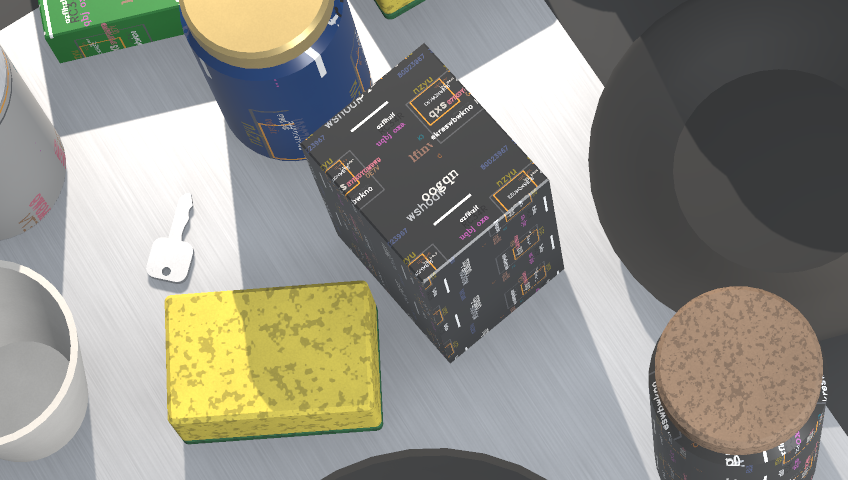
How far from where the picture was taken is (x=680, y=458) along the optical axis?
3.628ft

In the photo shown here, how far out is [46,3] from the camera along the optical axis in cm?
126.3

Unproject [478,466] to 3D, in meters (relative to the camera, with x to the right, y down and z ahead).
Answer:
(0.021, 0.089, 1.129)

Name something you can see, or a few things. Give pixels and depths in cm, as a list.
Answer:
- key [173,248]: 125.4 cm
- sponge [273,362]: 119.7 cm

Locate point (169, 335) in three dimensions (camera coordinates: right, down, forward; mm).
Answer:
(-106, 40, 1205)

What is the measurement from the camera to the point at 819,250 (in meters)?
1.225

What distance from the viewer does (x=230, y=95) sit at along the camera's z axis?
3.906 ft

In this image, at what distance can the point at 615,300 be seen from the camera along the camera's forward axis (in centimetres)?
123.1

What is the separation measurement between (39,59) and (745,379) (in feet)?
1.277

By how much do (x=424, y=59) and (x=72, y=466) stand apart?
0.799ft

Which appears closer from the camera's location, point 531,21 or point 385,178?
point 385,178

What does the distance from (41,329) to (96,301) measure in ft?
0.109

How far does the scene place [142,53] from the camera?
50.64 inches

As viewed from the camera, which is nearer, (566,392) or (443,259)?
(443,259)

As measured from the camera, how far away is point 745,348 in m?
1.072

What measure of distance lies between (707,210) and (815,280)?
0.183 ft

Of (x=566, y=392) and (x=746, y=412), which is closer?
(x=746, y=412)

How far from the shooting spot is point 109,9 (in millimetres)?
1259
